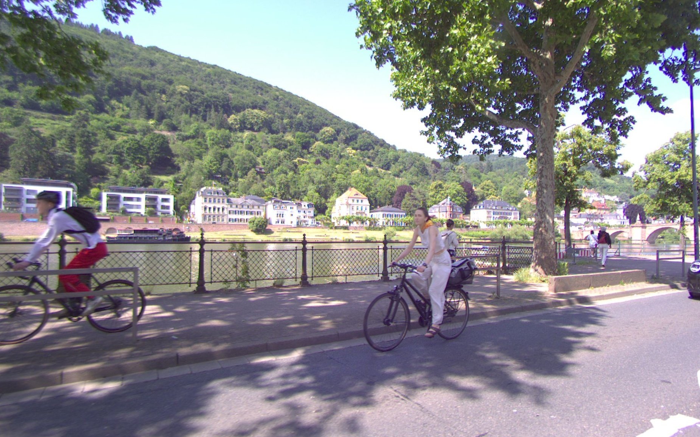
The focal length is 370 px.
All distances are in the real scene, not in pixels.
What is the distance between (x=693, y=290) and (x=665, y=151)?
22.0 metres

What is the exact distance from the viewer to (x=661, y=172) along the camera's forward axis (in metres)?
25.7

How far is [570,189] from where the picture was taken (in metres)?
20.4

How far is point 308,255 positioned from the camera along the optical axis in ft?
31.9

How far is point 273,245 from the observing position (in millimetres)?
9339

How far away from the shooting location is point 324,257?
10.0m

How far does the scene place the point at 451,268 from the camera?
5059mm

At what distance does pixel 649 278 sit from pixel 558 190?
33.6ft

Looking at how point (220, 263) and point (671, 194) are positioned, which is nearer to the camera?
point (220, 263)

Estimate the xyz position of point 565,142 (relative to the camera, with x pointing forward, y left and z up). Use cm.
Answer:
(2050, -1187, 402)

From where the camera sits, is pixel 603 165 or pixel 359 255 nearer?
pixel 359 255

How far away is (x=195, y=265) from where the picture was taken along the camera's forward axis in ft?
27.6

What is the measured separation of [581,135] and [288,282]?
17.9 meters

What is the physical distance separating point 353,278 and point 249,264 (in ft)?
8.80

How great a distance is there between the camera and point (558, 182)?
65.2ft

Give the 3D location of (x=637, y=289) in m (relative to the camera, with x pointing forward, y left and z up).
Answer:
(8.83, -6.85, -1.64)

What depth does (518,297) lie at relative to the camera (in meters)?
7.25

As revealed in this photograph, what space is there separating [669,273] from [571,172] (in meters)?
9.86

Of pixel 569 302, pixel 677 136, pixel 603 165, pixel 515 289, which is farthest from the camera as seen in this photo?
pixel 677 136

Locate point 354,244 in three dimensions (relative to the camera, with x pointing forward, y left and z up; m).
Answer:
(10.52, -0.12, -0.71)

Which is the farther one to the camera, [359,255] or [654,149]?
[654,149]

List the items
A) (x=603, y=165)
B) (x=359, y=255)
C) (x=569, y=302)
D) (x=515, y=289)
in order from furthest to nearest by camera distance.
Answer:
(x=603, y=165), (x=359, y=255), (x=515, y=289), (x=569, y=302)

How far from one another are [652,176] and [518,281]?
25.8 meters
